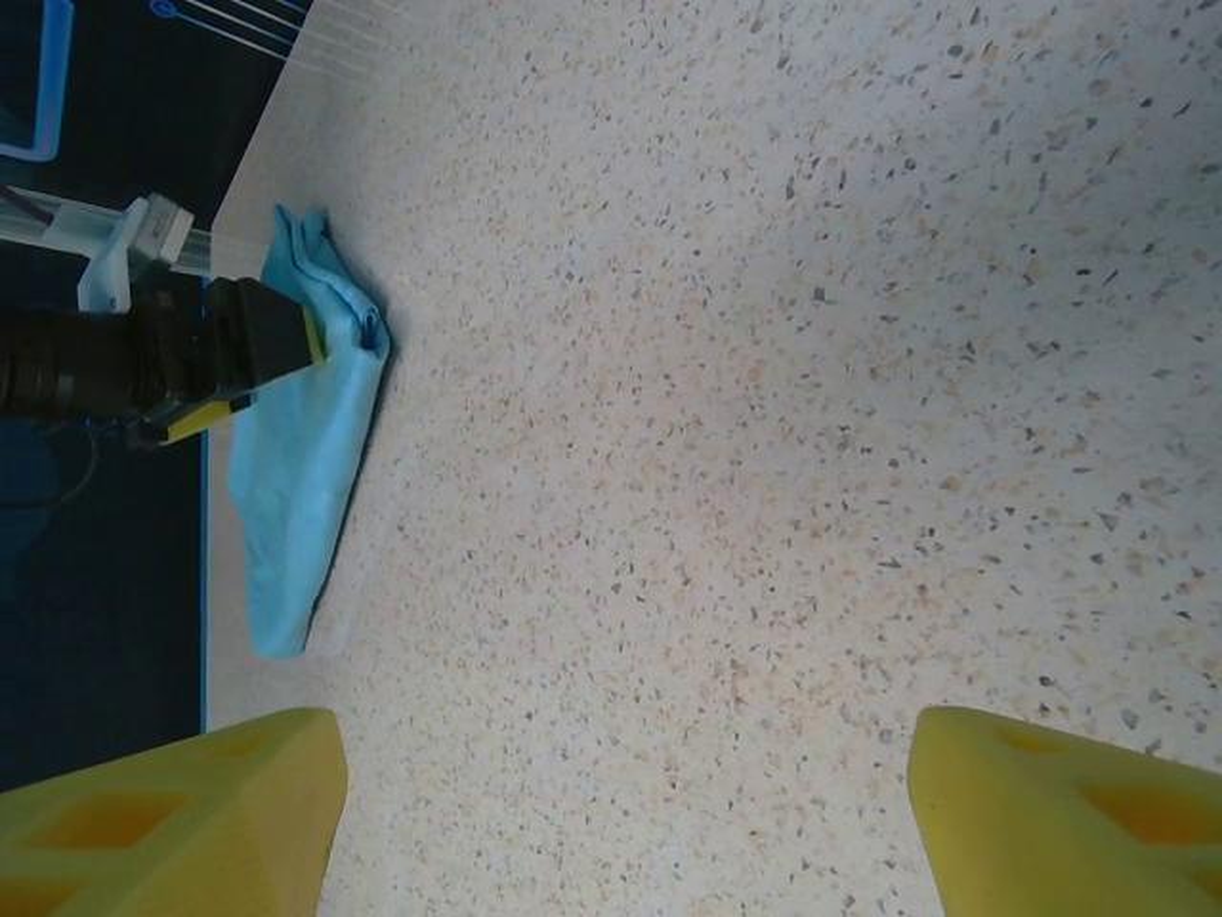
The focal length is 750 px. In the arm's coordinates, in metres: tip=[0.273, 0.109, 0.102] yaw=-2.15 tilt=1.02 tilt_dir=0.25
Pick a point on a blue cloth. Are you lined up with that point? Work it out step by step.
Blue cloth: at (298, 440)
Spot straight below the gripper: (976, 675)
Offset right in the image ~ -0.376 m
Offset up in the image ~ 0.103 m
Image right, in the arm's axes = (cos(yaw), sin(yaw)) = (cos(-2.15), sin(-2.15)) = (-0.547, -0.837)
Image up, in the arm's axes = (-sin(yaw), cos(yaw)) = (0.837, -0.547)
Move = offset right * image right + offset up * image up = -0.376 * (-0.547, -0.837) + 0.103 * (0.837, -0.547) = (0.292, 0.258) m
Target = tip + move = (0.273, 0.109) + (0.292, 0.258) = (0.565, 0.367) m
Length of the move = sqrt(0.292**2 + 0.258**2) = 0.390 m
Lined up (within 0.02 m)? 0.390 >= 0.02, so no
